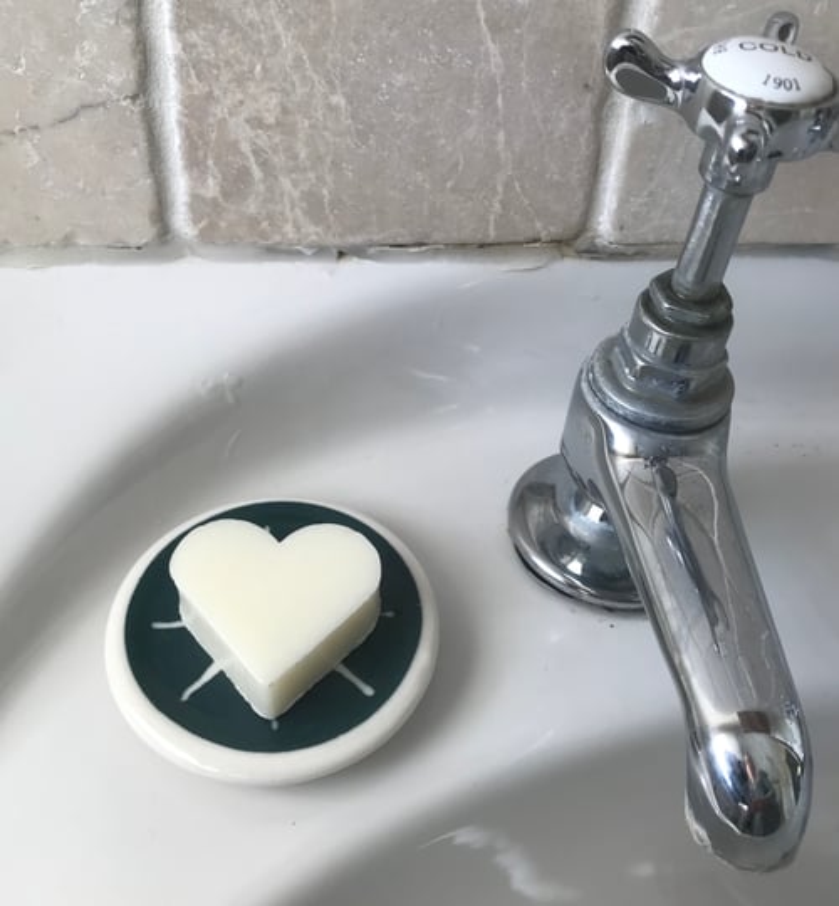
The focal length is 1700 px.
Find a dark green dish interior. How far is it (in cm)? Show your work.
Position in the image: (220, 697)
Endpoints: (133, 666), (418, 630)
Apparent span = sqrt((418 - 133)^2 + (666 - 630)^2) = 287 px
True span ≈ 7.9 cm
Distance from the camera = focal length * true span / apparent span = 1700 * 7.9 / 287 = 46.8 cm
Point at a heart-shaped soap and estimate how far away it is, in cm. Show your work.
Position in the image: (276, 603)
Endpoints: (178, 591), (378, 614)
Apparent span = sqrt((378 - 178)^2 + (614 - 591)^2) = 201 px
True span ≈ 5.5 cm
Distance from the camera = focal length * true span / apparent span = 1700 * 5.5 / 201 = 46.5 cm
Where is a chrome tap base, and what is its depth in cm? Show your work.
Position in the image: (569, 537)
Endpoints: (524, 473), (621, 609)
Apparent span = sqrt((621 - 524)^2 + (609 - 473)^2) = 167 px
True span ≈ 5.1 cm
Distance from the camera = focal length * true span / apparent span = 1700 * 5.1 / 167 = 51.9 cm
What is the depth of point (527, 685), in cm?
49.0
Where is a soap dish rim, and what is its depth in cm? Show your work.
Position in the image: (265, 762)
Endpoints: (114, 695), (433, 668)
Apparent span = sqrt((433 - 114)^2 + (695 - 668)^2) = 320 px
True span ≈ 8.5 cm
Distance from the camera = focal length * true span / apparent span = 1700 * 8.5 / 320 = 45.2 cm
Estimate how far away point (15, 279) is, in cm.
52.6
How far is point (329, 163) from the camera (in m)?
0.51
